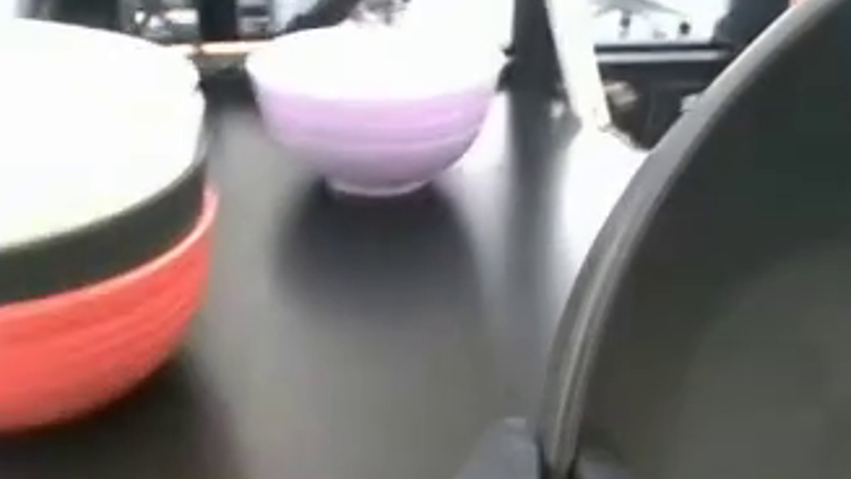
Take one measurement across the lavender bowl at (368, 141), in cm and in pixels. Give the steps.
True span ≈ 12.8 cm
Edge pixels: (261, 109), (487, 109)
Apparent span = 487 - 261 = 226 px
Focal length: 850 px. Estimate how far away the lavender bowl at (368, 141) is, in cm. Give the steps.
Depth = focal length × true span / apparent span = 850 × 12.8 / 226 = 48.1 cm
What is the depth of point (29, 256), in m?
0.249
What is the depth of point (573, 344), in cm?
9.9
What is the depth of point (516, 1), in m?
0.723
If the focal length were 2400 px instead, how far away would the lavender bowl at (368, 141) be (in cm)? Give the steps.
Depth = focal length × true span / apparent span = 2400 × 12.8 / 226 = 135.9 cm
